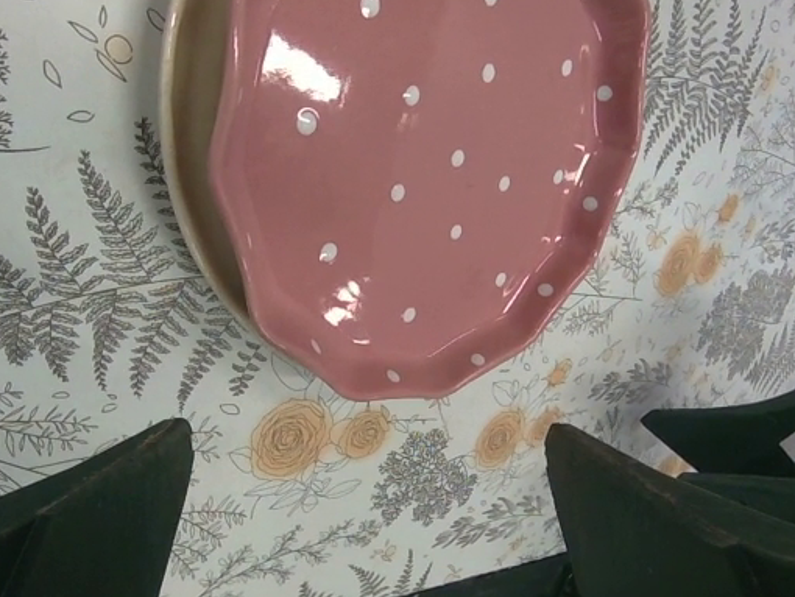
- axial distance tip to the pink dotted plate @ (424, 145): 12 centimetres.
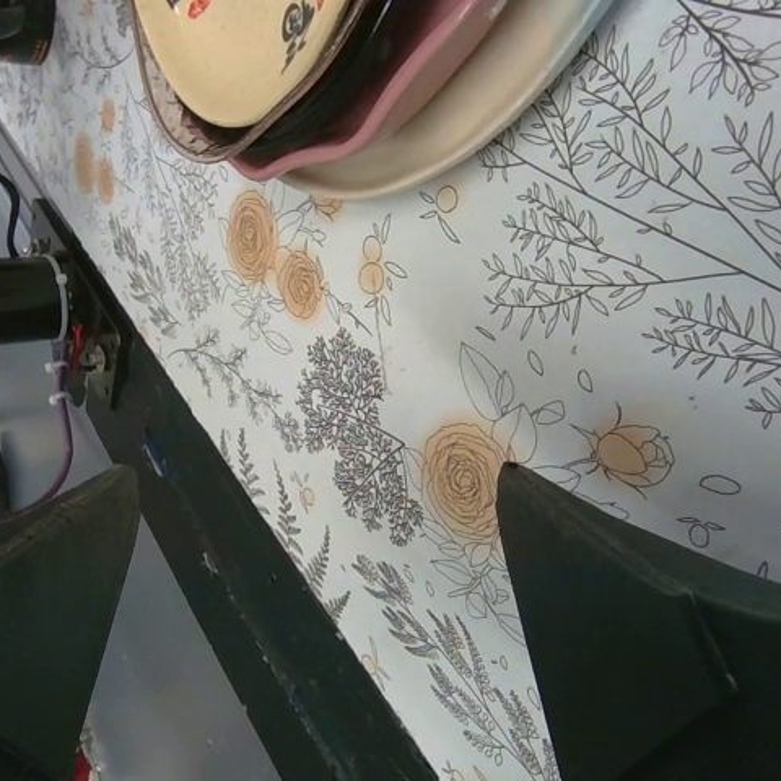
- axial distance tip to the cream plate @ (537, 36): 8 centimetres.
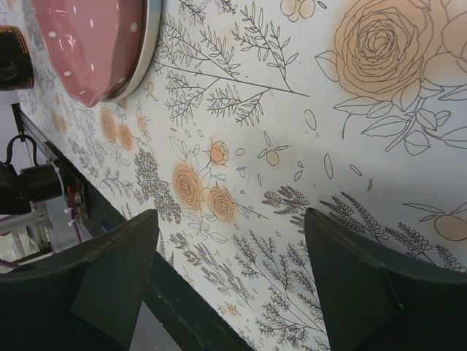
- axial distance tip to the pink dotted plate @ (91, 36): 17 centimetres.
